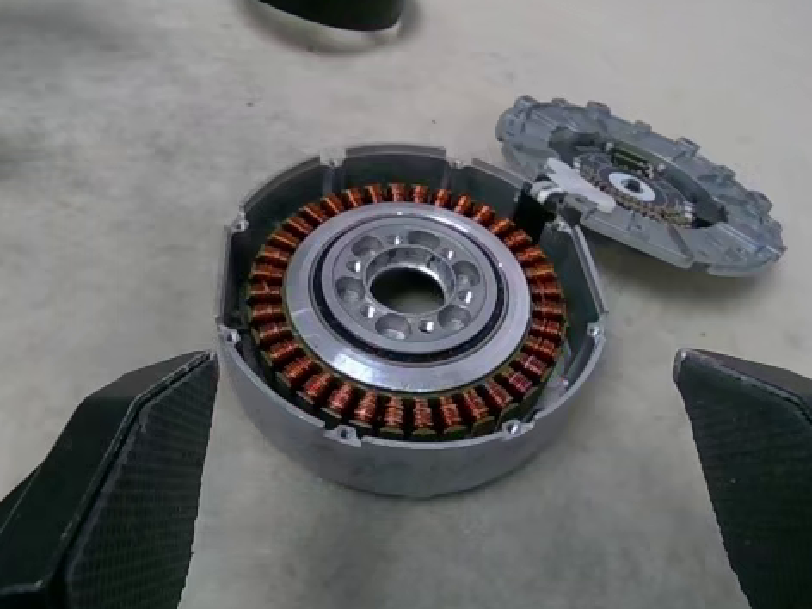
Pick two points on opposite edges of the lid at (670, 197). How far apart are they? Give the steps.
Real span: about 7.0 cm
Edge pixels: (497, 124), (784, 246)
Apparent span = sqrt((784 - 497)^2 + (246 - 124)^2) = 312 px
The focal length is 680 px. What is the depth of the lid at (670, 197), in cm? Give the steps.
Depth = focal length * real span / apparent span = 680 * 7.0 / 312 = 15.3 cm
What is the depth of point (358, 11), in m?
0.193
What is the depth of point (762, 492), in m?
0.075
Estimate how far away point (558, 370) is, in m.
0.130
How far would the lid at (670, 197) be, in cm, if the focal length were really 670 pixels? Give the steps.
Depth = focal length * real span / apparent span = 670 * 7.0 / 312 = 15.0 cm
